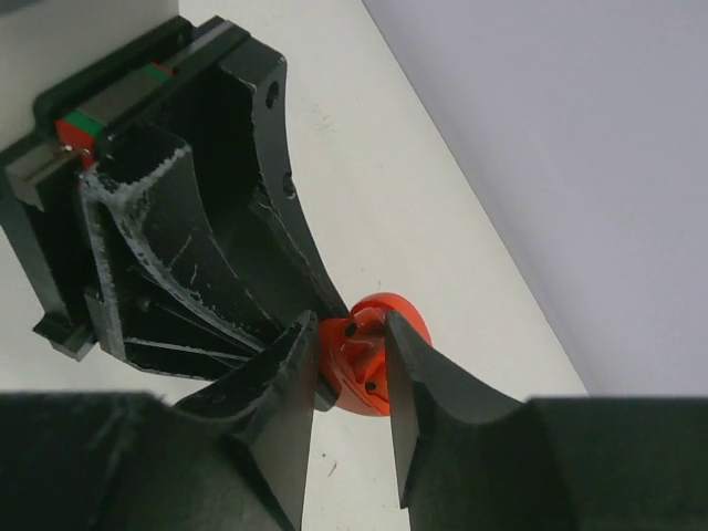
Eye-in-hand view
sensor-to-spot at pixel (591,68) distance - 567 millimeters
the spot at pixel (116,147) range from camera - 87 millimeters
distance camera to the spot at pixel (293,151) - 519 millimeters
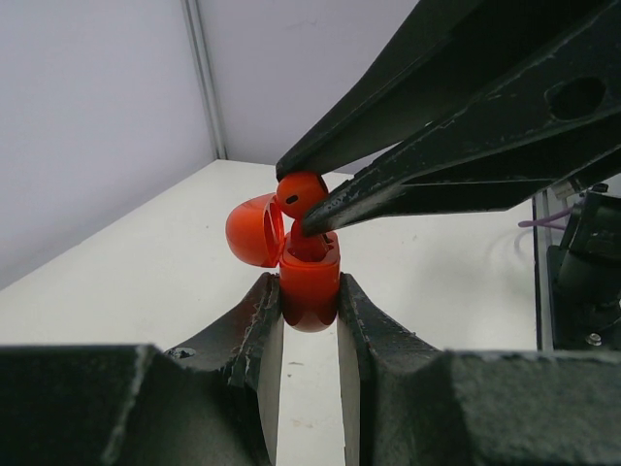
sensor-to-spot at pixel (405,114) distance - 114 millimeters
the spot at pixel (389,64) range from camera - 101 millimeters
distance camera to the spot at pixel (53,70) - 593 millimeters
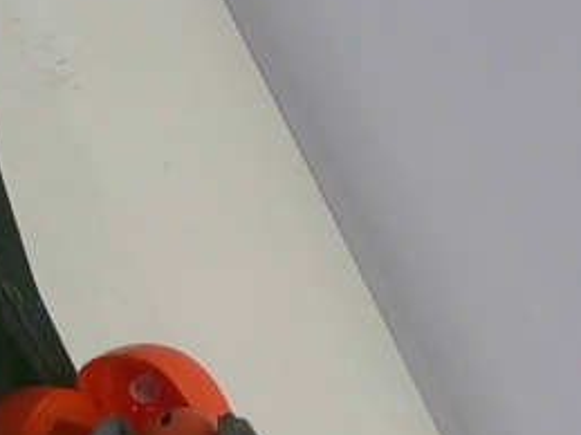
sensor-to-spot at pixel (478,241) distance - 733 millimeters
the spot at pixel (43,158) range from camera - 537 millimeters
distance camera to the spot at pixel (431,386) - 777 millimeters
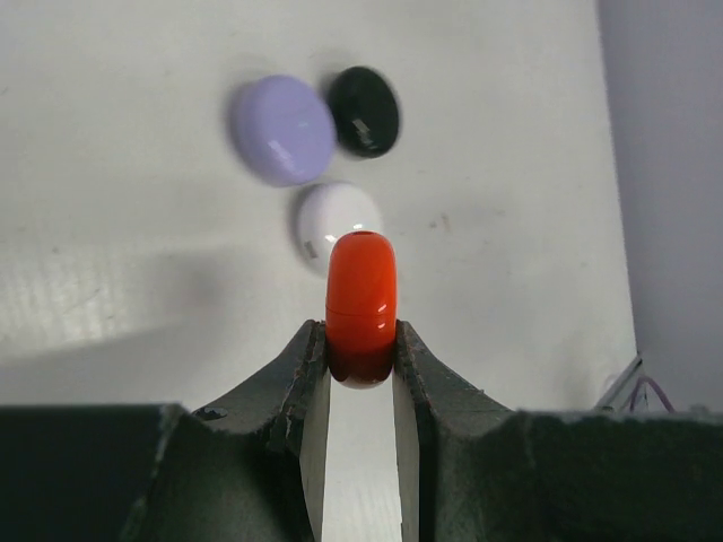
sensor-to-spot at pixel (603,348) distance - 559 millimeters
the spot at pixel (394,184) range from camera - 276 millimeters
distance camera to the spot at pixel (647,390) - 713 millimeters
